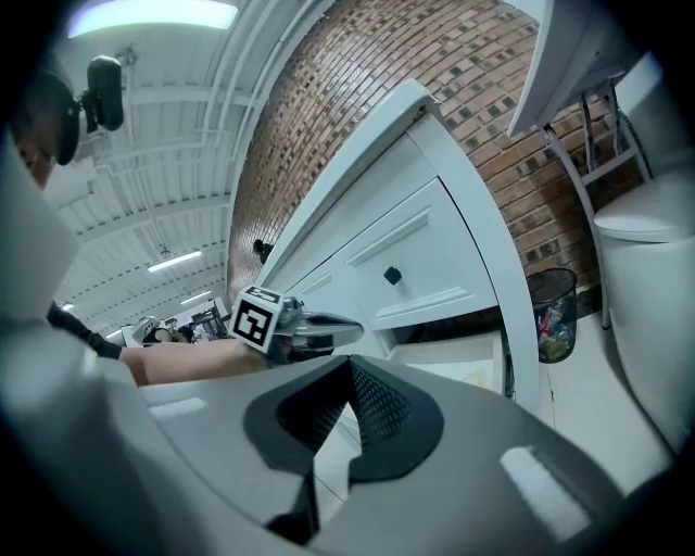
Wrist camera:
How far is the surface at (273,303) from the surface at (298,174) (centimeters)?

118.9 cm

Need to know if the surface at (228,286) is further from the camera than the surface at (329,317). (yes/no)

yes

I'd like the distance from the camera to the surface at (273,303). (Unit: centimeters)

21.2 cm

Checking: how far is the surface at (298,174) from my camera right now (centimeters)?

106.2 cm

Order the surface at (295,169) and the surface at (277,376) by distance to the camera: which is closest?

the surface at (277,376)

